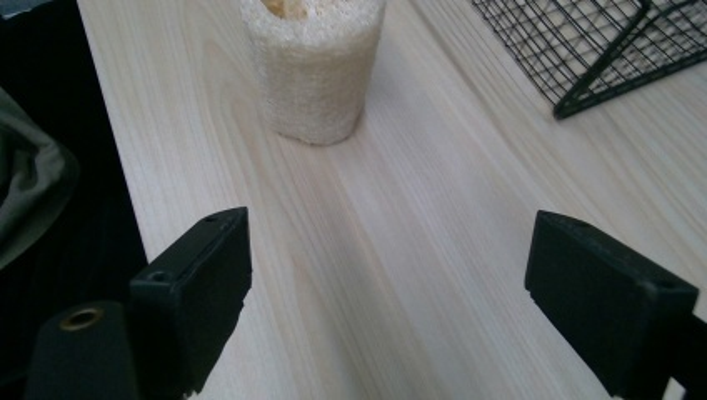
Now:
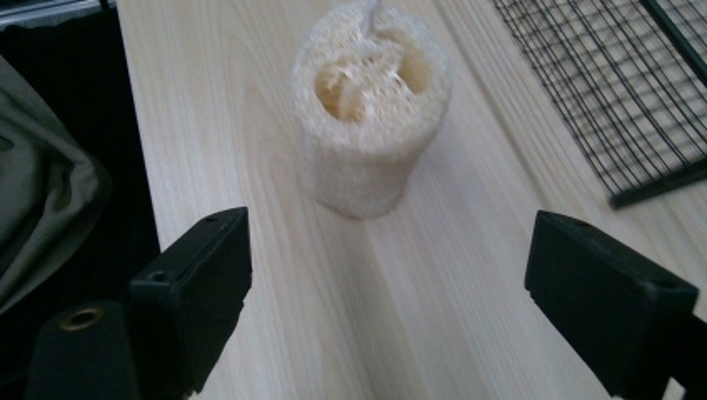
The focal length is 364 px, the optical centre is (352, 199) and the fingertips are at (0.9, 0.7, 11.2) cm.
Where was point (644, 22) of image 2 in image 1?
out of view
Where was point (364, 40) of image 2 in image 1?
out of view
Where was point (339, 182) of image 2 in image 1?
[294, 98]
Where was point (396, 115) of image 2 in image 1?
[335, 13]
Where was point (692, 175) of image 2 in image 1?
[626, 86]
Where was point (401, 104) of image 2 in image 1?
[339, 3]
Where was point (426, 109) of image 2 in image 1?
[362, 7]
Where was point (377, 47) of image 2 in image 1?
out of view
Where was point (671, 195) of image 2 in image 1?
[608, 104]
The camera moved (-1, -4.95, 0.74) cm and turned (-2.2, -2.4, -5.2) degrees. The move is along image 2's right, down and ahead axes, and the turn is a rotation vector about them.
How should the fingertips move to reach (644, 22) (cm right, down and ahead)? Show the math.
In image 1: out of view, so can't triangulate
Depth by eye ≈ 24.4 cm
Right of the camera ≈ 19.8 cm
Down from the camera ≈ -12.0 cm
Offset = (right, down, depth) - fingertips = (19.8, -12.0, 24.4) - (0.9, 0.7, 11.2) = (18.9, -12.7, 13.2) cm
Between the fingers? no
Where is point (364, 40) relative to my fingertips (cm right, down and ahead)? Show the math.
In image 1: out of view, so can't triangulate
Depth by eye ≈ 14.0 cm
Right of the camera = (x - centre x) · depth / focal length = (364 - 352) · 14.0 / 364 = 0.5 cm
Down from the camera = (y - centre y) · depth / focal length = (40 - 199) · 14.0 / 364 = -6.1 cm
Offset = (right, down, depth) - fingertips = (0.5, -6.1, 14.0) - (0.9, 0.7, 11.2) = (-0.4, -6.8, 2.8) cm
Between the fingers? no
